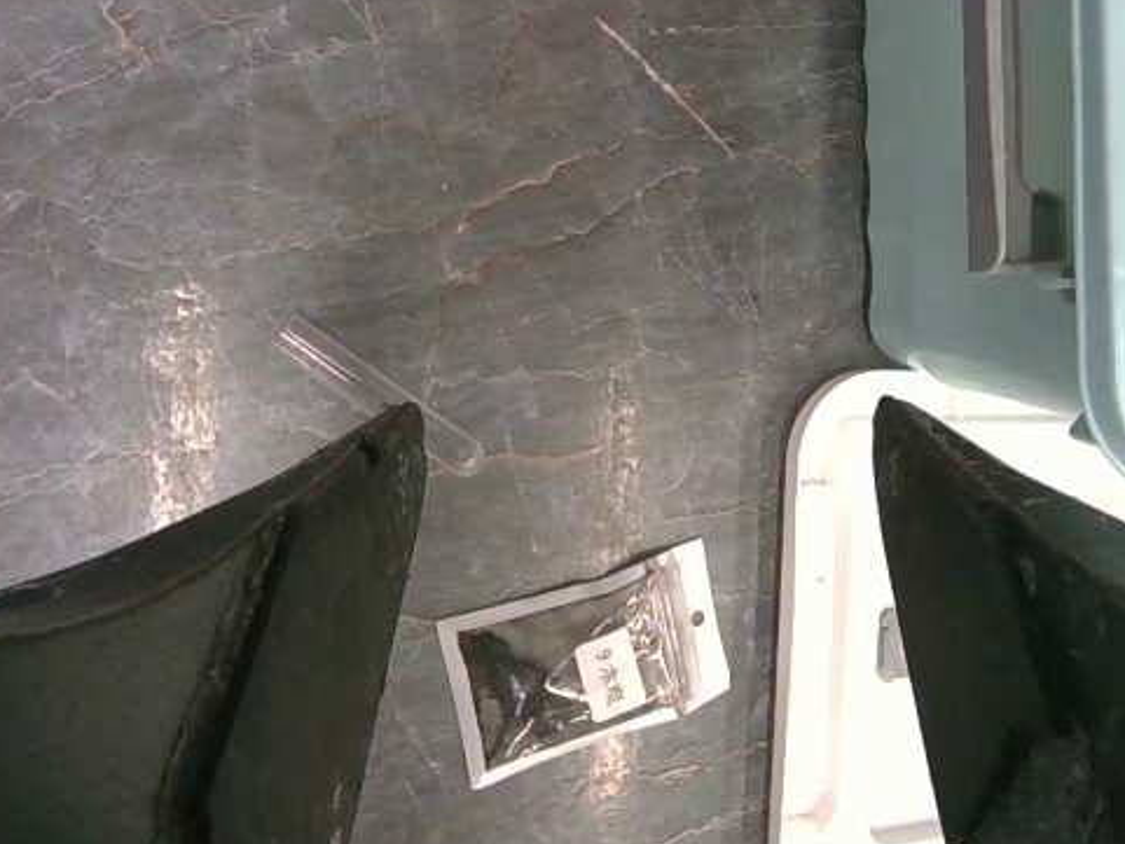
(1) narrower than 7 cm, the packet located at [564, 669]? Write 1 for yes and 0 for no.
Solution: 1
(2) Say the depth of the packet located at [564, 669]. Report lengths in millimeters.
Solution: 315 mm
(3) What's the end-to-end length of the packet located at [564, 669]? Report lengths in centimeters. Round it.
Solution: 10 cm
